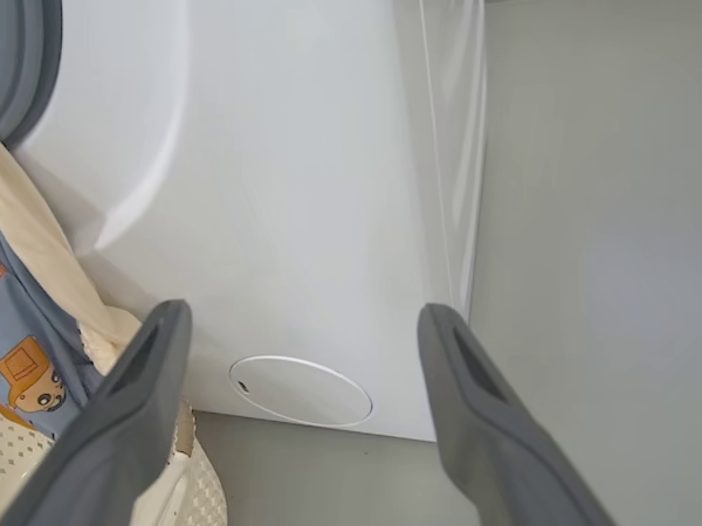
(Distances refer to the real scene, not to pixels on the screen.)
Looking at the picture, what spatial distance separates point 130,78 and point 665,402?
43.2 cm

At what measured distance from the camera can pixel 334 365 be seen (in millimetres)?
392

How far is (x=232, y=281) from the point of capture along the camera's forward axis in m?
0.33

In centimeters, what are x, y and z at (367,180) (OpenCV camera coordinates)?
(0.8, -3.6, 25.1)

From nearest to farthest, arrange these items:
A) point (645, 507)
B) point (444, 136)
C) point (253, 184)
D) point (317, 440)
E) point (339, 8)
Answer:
1. point (339, 8)
2. point (253, 184)
3. point (444, 136)
4. point (645, 507)
5. point (317, 440)

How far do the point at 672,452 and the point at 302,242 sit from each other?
1.045ft

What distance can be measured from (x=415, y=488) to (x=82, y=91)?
14.30 inches

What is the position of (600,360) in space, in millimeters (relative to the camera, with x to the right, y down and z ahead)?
(198, 76, 487)

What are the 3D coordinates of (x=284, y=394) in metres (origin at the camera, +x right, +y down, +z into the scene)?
(-0.050, 0.100, 0.446)

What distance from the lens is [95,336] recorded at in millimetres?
335

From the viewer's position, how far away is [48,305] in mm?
340

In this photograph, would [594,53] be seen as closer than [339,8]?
No

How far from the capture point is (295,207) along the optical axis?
27.2 centimetres

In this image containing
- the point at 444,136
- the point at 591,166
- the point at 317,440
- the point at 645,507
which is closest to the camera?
the point at 444,136

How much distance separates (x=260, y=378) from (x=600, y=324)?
28.6 cm

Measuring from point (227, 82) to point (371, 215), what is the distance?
3.54 inches

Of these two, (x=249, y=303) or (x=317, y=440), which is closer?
(x=249, y=303)

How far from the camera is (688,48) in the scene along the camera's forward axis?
0.70m

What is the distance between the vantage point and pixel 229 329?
1.251 ft

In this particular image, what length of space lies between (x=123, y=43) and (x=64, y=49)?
3.4cm

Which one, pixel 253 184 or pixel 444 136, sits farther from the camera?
pixel 444 136

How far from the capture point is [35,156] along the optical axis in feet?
1.00

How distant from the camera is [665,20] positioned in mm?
743
